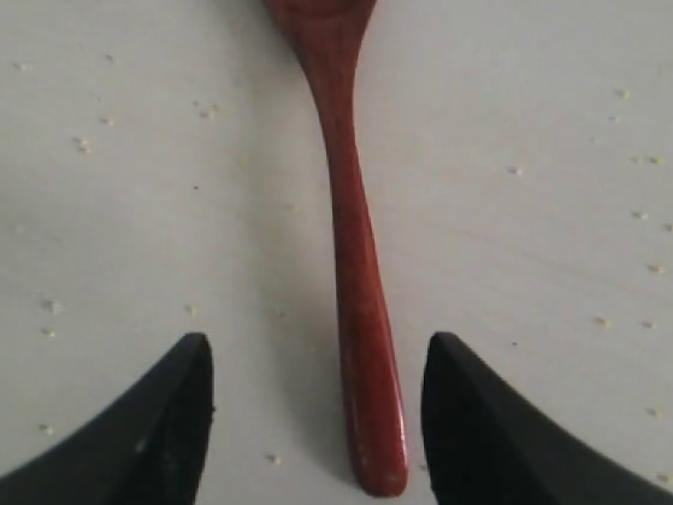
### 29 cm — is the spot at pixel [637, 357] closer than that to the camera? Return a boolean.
True

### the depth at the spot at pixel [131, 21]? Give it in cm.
Looks like 16.9 cm.

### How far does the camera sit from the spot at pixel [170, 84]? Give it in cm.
I'd estimate 16.8 cm.

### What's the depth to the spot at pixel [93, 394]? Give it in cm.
16.0 cm or so.

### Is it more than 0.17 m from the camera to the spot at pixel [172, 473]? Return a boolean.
False

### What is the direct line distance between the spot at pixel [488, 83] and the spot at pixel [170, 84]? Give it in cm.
Roughly 9.3 cm in a straight line.

